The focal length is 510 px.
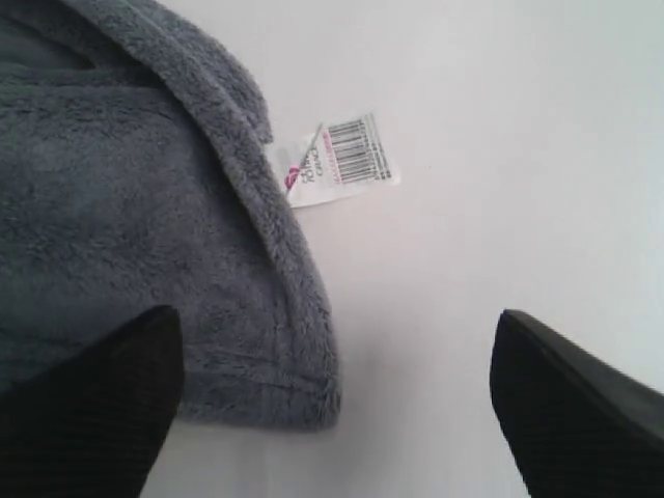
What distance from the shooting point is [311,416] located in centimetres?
17.4

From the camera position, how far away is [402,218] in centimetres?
17.9

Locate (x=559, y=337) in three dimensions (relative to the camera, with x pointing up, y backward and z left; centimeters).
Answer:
(-2.2, -10.2, -4.5)

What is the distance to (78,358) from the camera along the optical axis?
0.295 ft

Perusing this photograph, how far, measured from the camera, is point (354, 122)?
0.186m

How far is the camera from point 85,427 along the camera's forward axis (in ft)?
0.257

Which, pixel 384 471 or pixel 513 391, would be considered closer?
pixel 513 391

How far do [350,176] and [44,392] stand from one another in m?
0.125

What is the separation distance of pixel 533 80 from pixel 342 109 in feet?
0.217

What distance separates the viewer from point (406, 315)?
0.573 feet

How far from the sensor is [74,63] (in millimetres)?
199

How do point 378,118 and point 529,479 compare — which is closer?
point 529,479

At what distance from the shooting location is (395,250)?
0.584 feet

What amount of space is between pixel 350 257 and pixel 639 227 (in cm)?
9.3

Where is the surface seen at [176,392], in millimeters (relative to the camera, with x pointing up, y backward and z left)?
(-38, -119, 35)

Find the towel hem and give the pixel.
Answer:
(284, 247)

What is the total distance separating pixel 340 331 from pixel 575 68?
0.392 ft

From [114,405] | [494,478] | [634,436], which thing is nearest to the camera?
[634,436]
